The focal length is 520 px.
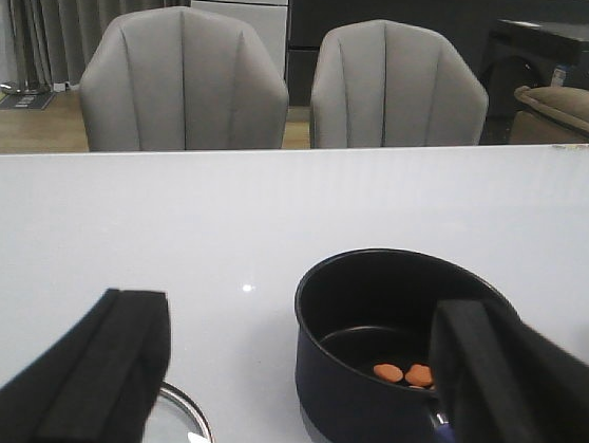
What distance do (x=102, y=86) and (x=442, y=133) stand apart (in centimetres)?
85.8

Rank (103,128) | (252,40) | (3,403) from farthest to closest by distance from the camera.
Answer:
(252,40) > (103,128) > (3,403)

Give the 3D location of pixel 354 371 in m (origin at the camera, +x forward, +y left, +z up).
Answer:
(0.332, -0.038, -0.095)

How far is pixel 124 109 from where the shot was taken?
4.004ft

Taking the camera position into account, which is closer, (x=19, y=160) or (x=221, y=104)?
(x=19, y=160)

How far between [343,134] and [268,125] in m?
0.204

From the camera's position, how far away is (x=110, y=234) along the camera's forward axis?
628 mm

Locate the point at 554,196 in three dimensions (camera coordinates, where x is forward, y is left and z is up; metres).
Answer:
(0.815, -0.411, 0.040)

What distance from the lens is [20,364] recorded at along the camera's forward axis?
1.440ft

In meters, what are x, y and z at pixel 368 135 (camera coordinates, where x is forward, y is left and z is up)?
(1.401, -0.203, 0.233)

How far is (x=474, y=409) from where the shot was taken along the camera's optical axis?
0.286 ft

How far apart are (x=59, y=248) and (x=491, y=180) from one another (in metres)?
0.657

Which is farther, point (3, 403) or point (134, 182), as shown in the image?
point (134, 182)

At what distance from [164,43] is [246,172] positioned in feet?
2.027

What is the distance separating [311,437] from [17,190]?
0.538 m

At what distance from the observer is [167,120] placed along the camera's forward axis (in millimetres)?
1302

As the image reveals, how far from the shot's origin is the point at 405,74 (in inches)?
54.21

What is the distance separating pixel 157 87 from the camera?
127.0 cm

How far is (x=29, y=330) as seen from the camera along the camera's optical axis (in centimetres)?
47.4

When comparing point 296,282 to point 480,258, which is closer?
point 296,282

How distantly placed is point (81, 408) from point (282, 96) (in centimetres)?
121.5

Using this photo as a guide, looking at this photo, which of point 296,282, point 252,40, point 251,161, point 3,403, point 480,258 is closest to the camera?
point 3,403

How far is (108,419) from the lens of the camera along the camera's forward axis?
7.5 cm
